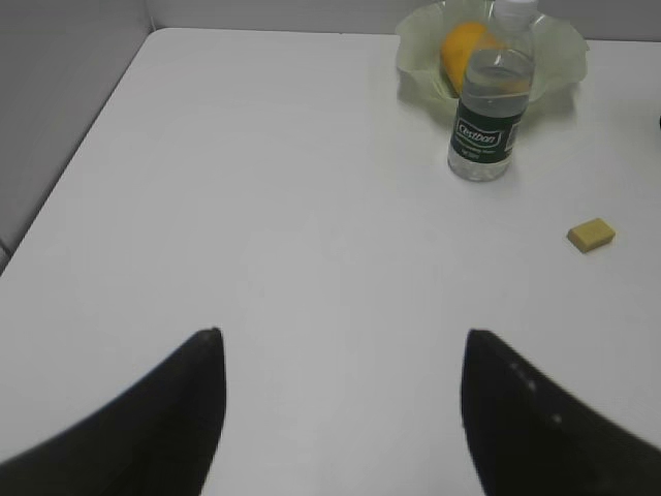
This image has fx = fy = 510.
Give the sideways direction in the photo in which the bottle must be moved to align with the gripper.

Left

Up or down in the image: which way must the yellow eraser move to reach the bottle?

Up

Which way, right or left, should the yellow eraser be shifted to be centred horizontally in the image?

Left

